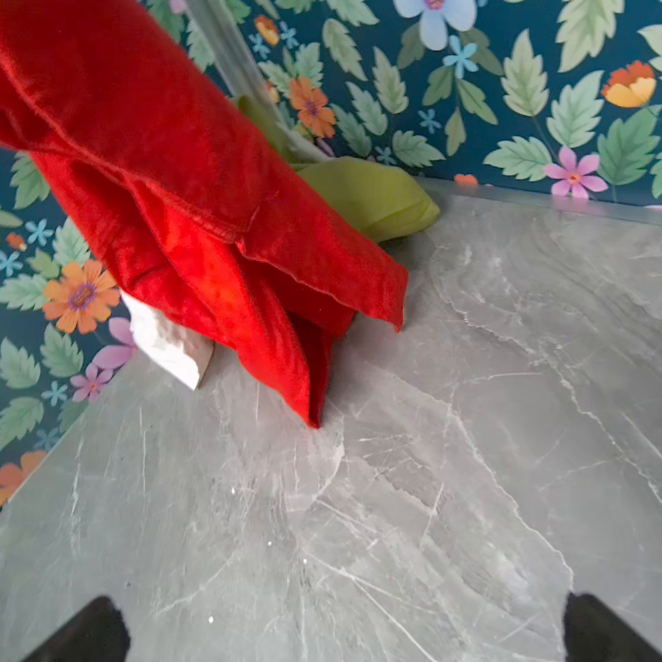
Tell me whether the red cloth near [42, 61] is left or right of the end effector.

Hmm, left.

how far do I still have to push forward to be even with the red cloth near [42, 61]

Approx. 15.2 cm.

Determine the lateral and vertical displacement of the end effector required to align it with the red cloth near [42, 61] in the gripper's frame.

Shift 11.8 cm to the left and 10.8 cm up.

